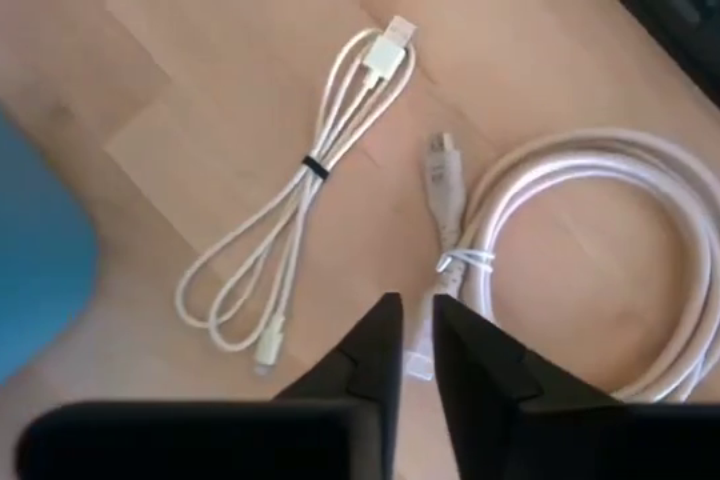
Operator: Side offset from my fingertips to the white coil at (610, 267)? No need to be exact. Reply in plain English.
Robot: To line the gripper up with the white coil at (610, 267), it needs to move 10 cm right.
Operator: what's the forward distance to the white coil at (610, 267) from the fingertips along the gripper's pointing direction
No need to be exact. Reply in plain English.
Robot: In the pointing direction, the distance still to close between the jaws and the white coil at (610, 267) is 10 cm.
